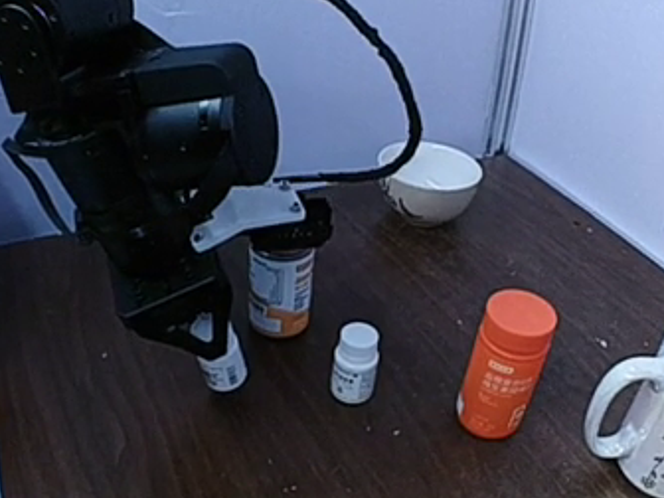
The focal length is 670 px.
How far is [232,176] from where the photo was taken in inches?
12.38

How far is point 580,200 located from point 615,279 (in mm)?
192

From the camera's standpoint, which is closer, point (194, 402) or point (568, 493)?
point (568, 493)

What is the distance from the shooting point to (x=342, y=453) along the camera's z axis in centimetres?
47.3

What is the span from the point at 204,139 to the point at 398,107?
59.8cm

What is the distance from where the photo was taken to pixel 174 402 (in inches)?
19.70

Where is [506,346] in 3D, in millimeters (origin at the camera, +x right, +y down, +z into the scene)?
(119, 66, 444)

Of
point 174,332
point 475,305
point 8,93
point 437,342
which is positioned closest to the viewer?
point 8,93

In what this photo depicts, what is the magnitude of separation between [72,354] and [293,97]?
42.0 cm

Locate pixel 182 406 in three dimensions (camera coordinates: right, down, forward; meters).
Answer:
(-0.113, 0.121, 0.497)

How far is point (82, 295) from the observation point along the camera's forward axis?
598 millimetres

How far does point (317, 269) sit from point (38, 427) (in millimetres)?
312

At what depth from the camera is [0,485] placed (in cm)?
41.1

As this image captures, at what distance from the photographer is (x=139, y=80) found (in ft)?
0.999

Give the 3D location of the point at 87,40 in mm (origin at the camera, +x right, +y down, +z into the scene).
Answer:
(-117, -101, 299)

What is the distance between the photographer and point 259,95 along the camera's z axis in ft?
1.083

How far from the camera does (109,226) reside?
0.356 metres

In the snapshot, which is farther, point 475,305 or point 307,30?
point 307,30

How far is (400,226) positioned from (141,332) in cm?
40.6

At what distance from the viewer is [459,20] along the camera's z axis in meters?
0.855

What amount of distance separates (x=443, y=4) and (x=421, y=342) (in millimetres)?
474

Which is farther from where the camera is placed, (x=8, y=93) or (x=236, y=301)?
(x=236, y=301)

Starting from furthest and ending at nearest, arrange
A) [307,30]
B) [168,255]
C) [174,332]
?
[307,30] > [174,332] > [168,255]
